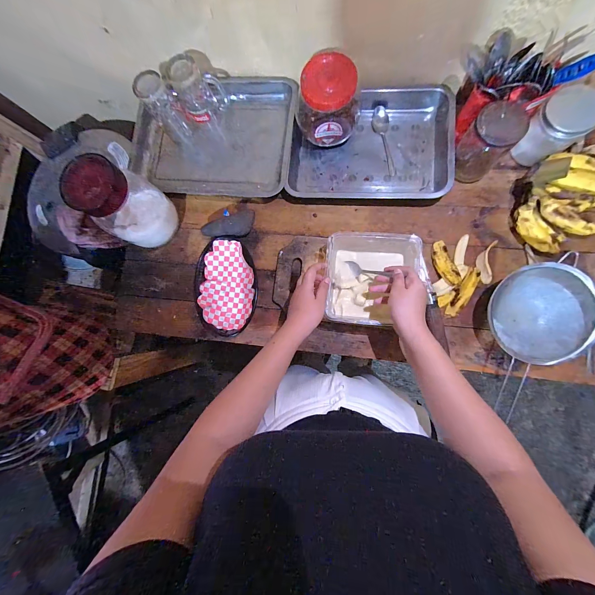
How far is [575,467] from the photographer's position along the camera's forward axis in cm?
114.5

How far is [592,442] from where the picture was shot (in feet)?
3.822

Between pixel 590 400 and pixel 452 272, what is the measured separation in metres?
1.272

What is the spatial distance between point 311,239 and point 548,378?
21.68 inches

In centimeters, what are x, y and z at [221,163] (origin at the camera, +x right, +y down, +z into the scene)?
(-18.1, -31.7, 63.6)

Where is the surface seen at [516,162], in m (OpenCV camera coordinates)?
(0.458, -0.282, 0.563)

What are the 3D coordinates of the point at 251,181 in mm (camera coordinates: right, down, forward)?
(-106, -269, 624)

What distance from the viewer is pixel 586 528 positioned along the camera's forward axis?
113.6 cm

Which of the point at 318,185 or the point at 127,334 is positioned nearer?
the point at 318,185

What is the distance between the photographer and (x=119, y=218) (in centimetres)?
56.1

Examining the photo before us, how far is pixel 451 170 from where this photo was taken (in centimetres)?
53.3

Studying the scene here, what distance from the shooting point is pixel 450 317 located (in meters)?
0.547

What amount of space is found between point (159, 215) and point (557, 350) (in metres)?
0.795

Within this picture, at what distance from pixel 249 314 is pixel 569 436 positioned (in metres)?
1.516

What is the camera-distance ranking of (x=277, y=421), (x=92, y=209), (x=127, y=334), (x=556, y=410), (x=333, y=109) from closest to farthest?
(x=277, y=421), (x=92, y=209), (x=333, y=109), (x=127, y=334), (x=556, y=410)

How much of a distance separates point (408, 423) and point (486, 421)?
0.321 ft

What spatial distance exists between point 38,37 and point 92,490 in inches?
65.20

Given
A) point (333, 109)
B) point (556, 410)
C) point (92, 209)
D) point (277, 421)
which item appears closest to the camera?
point (277, 421)

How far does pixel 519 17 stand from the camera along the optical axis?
0.436 metres

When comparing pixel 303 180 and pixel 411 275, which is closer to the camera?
pixel 411 275

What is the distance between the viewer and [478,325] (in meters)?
0.544

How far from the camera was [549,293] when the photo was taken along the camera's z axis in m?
0.488

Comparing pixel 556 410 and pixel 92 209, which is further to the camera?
pixel 556 410
